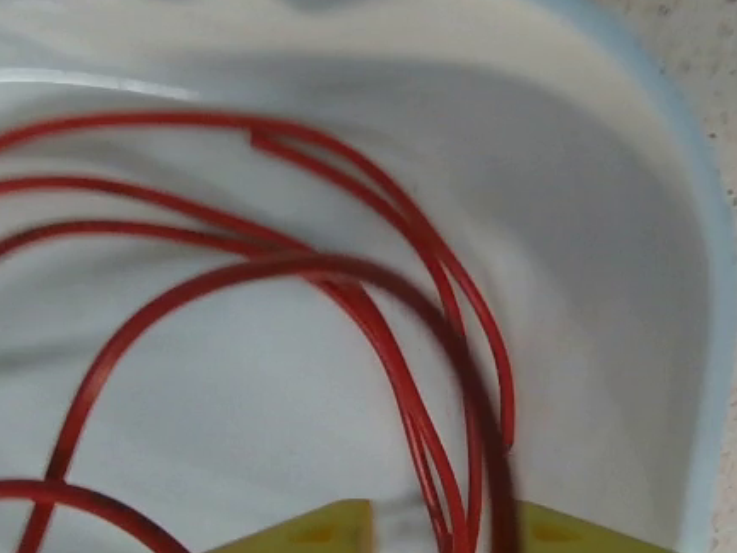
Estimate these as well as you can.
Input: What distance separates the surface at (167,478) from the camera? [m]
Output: Approximately 0.145 metres.
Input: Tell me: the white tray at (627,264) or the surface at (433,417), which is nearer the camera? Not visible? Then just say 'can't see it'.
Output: The white tray at (627,264) sits closer.
